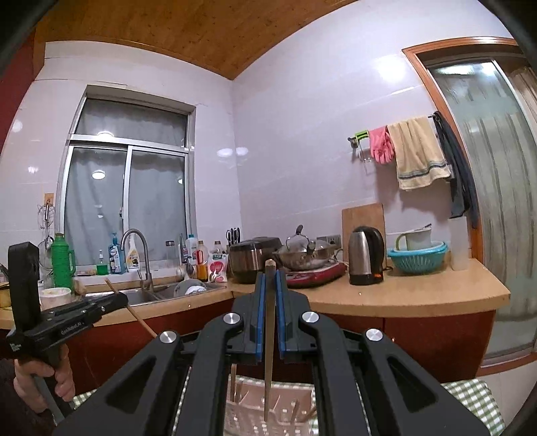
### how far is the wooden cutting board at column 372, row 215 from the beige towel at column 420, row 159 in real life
16.0 inches

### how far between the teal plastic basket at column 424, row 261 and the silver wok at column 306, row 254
19.9 inches

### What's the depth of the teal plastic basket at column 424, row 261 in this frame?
24.8 inches

